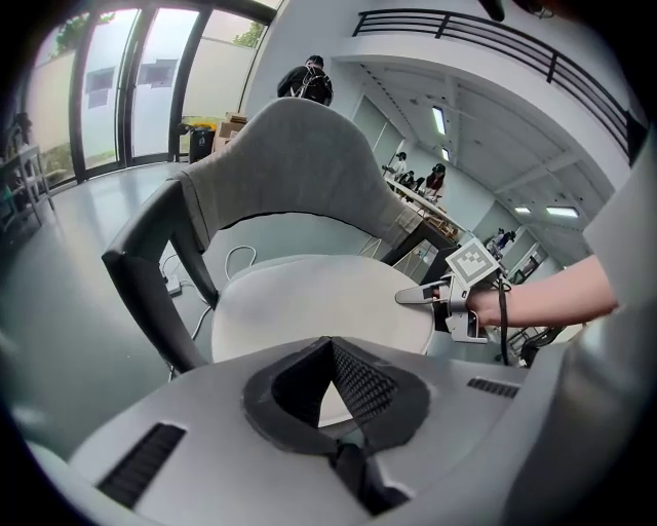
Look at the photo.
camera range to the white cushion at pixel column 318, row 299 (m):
0.296
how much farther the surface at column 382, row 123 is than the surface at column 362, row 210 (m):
3.020
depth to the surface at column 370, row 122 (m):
3.174
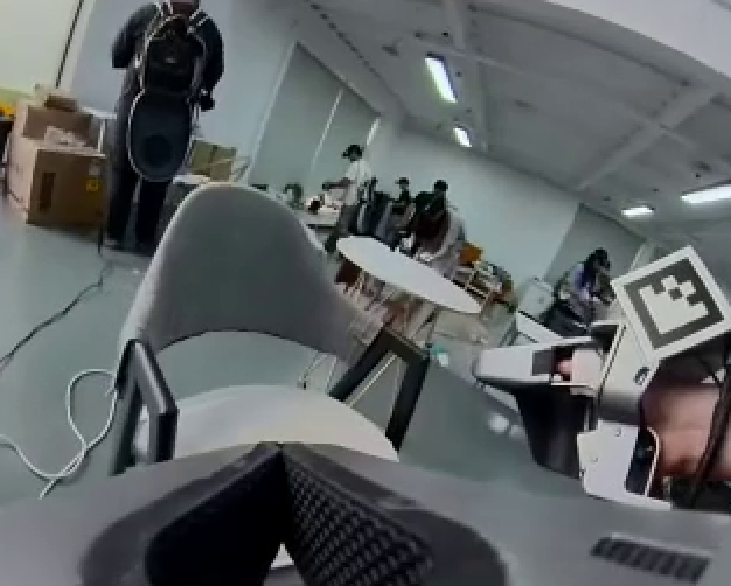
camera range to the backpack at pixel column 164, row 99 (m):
1.561
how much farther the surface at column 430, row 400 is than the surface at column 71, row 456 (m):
1.243
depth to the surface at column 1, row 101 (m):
1.406
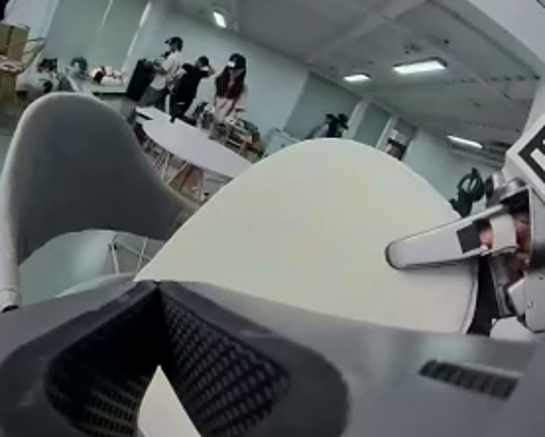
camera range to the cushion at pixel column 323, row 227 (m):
0.294
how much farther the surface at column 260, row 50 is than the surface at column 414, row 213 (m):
4.562
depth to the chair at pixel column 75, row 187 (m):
0.441
